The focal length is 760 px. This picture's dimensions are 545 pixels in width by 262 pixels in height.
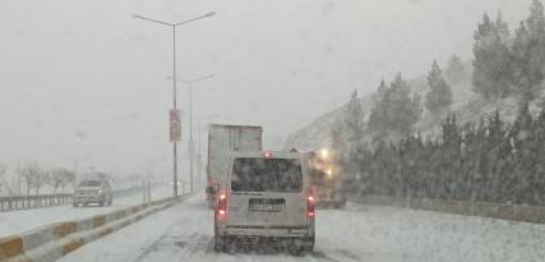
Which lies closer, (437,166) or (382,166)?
(437,166)

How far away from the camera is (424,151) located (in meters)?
40.2

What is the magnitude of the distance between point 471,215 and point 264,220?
58.3 feet

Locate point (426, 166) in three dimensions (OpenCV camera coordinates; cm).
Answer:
(790, 183, 3951)

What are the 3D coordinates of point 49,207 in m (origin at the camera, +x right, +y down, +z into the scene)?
(-15.15, 5.20, 51.09)

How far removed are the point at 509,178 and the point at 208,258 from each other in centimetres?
1868

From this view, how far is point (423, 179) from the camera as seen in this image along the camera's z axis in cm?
3981

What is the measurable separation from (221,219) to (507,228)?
11.9 metres

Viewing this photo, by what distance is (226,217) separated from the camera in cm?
1412

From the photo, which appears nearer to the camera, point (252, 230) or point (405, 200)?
point (252, 230)

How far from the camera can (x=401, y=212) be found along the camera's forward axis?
34.6m

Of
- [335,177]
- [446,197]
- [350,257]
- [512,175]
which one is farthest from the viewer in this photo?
[335,177]

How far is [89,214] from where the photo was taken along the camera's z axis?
3626 cm

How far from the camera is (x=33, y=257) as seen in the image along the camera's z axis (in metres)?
11.3

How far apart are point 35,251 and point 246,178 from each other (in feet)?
13.7

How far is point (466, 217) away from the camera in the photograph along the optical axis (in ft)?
94.9

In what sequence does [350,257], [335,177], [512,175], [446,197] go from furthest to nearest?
[335,177] > [446,197] > [512,175] > [350,257]

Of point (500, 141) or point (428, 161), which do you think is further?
point (428, 161)

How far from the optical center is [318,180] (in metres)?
40.3

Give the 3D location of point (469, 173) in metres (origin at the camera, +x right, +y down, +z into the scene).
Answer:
(8.50, 1.83, 33.47)

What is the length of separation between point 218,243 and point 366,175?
39591mm

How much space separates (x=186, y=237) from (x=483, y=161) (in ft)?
54.9

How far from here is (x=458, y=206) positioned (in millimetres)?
31543
